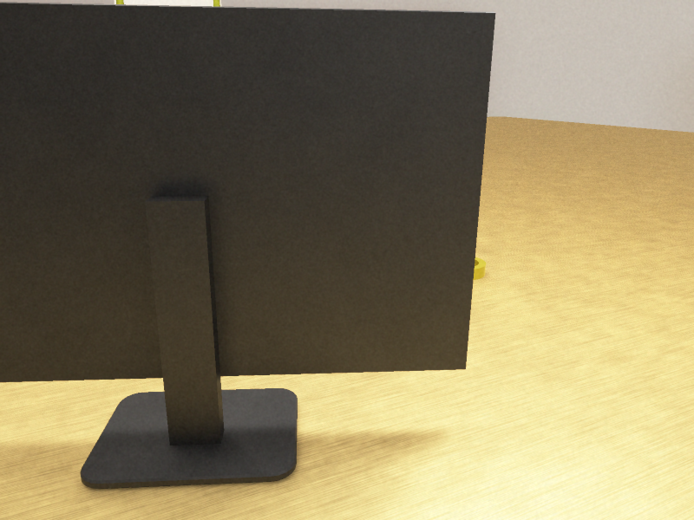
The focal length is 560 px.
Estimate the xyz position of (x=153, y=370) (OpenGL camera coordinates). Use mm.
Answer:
(-210, -120, -607)

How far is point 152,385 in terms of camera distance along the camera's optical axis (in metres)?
0.746

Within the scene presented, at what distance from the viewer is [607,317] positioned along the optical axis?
38.48 inches

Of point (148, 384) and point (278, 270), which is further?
point (148, 384)

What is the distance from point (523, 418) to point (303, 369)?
280 millimetres

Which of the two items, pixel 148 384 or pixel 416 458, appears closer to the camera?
pixel 416 458

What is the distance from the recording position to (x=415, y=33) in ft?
1.713

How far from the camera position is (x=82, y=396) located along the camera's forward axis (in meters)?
0.717

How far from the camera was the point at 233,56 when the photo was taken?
0.517 metres

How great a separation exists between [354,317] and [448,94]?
25.0cm

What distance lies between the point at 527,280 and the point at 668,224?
0.753m

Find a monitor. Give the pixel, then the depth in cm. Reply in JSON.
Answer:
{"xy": [249, 211], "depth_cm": 56.2}

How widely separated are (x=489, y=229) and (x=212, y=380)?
1.137 metres

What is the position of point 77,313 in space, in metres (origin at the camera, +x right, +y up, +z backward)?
(-0.281, -0.056, -0.581)

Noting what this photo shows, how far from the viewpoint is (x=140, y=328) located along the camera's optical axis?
1.940 ft

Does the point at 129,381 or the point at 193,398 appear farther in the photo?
the point at 129,381

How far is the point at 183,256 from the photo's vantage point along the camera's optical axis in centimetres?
54.4

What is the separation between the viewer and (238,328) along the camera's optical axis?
1.967 ft
